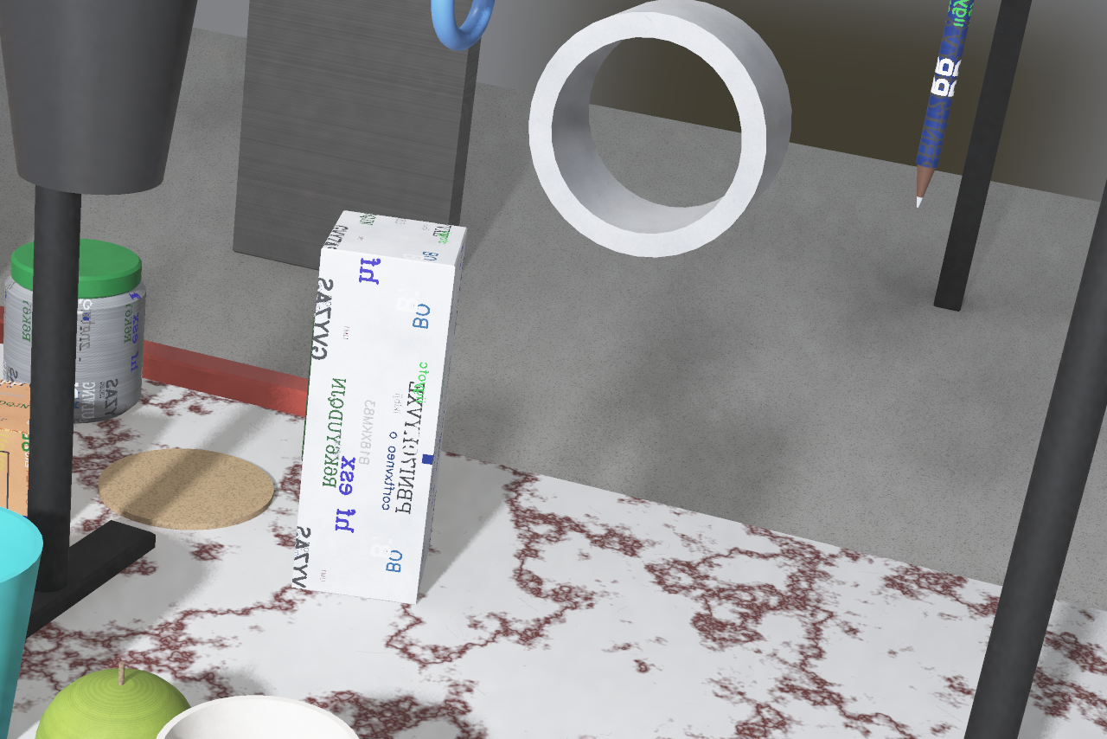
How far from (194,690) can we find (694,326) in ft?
8.721

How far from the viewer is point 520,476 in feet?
3.665

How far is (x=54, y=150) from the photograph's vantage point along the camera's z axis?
0.726m

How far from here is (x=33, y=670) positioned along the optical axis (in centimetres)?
83.2

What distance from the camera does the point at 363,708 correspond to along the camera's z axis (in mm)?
839

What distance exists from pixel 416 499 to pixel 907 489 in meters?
2.010

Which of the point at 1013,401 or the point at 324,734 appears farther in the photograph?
the point at 1013,401

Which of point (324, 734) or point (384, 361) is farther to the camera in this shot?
point (384, 361)

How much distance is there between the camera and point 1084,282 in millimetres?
657

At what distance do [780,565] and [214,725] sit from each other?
46.1 centimetres

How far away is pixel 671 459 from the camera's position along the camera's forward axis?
9.176 feet

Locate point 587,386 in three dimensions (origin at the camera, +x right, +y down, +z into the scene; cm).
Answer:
(6.1, 3.0, 305.5)

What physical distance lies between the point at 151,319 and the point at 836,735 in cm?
238.5

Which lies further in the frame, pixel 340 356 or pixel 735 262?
pixel 735 262

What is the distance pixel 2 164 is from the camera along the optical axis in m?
3.854

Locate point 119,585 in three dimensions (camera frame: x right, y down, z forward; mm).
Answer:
(-234, 116, 919)

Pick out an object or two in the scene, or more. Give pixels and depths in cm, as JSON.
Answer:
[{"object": "box", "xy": [377, 405], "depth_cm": 89.9}]

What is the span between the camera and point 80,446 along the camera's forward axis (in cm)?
107.1
